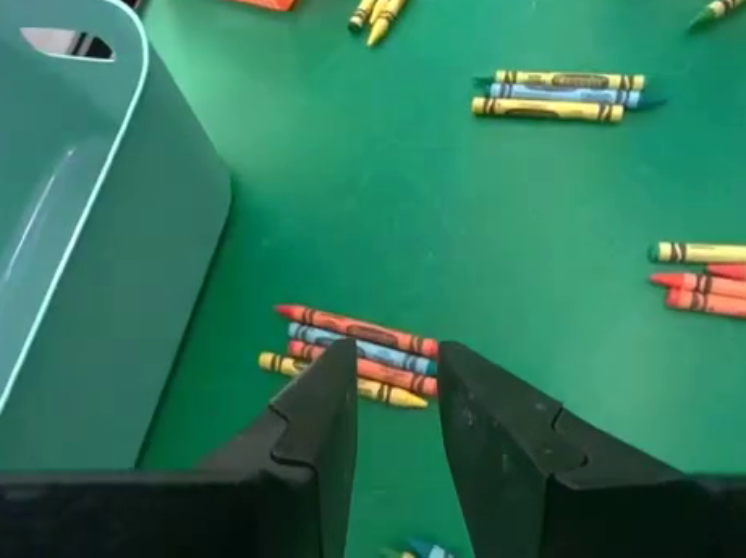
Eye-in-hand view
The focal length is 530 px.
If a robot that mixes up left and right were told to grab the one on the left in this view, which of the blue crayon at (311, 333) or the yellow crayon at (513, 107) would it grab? the yellow crayon
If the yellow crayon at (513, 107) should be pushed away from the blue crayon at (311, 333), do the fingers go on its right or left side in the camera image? left
